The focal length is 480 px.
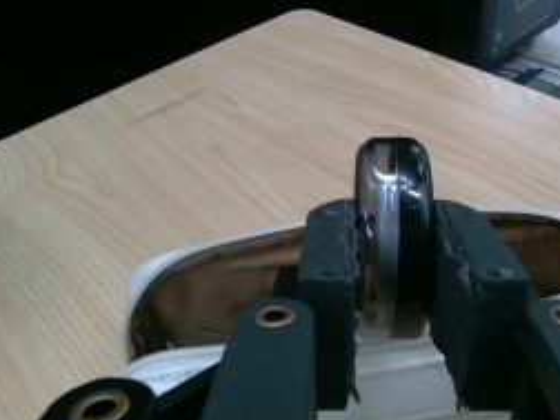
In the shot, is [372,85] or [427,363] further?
[372,85]

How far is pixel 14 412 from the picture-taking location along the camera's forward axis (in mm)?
277

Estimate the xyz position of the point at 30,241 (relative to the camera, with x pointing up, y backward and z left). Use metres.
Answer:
(-0.022, -0.372, 0.175)

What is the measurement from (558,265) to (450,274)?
0.141 m

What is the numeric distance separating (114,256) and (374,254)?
0.943ft

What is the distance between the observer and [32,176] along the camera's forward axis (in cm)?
43.0

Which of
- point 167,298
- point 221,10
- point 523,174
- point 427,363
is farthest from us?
point 221,10

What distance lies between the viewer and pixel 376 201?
0.303 ft

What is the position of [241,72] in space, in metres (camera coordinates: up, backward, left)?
(0.142, -0.509, 0.038)

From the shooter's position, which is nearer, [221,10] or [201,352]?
[201,352]

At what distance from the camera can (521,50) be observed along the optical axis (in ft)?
5.560

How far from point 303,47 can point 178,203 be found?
25.4cm

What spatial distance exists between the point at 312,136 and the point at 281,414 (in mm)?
370

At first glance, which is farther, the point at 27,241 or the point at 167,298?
the point at 27,241

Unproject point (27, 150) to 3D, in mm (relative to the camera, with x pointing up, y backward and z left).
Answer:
(53, -460, 218)

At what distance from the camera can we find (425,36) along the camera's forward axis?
4.488ft

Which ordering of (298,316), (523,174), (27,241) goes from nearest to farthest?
(298,316) → (523,174) → (27,241)

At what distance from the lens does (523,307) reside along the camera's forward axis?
0.225ft

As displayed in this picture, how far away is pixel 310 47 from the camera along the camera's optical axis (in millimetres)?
530

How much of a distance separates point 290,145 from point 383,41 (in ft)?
0.665

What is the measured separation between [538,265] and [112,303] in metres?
0.250

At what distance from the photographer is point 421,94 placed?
43.6 centimetres

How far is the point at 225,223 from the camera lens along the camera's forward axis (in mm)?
353
